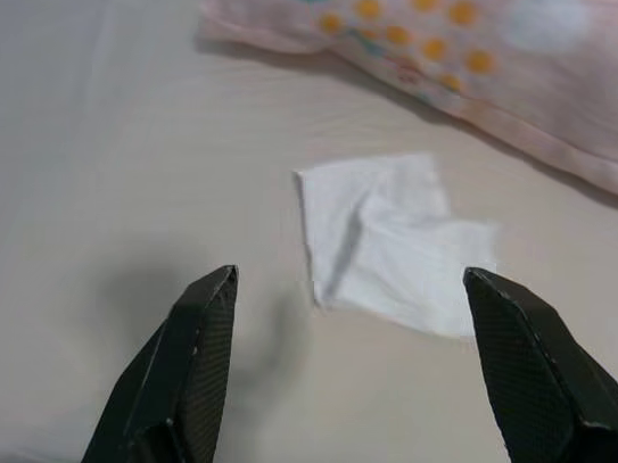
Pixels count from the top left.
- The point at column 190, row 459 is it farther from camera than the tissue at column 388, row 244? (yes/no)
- no
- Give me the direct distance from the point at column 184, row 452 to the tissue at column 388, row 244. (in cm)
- 23.2 cm
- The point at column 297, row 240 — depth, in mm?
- 314 mm
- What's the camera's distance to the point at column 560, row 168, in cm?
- 30.5 cm
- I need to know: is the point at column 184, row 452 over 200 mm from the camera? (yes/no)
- no
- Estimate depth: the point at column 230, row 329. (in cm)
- 10.7 cm
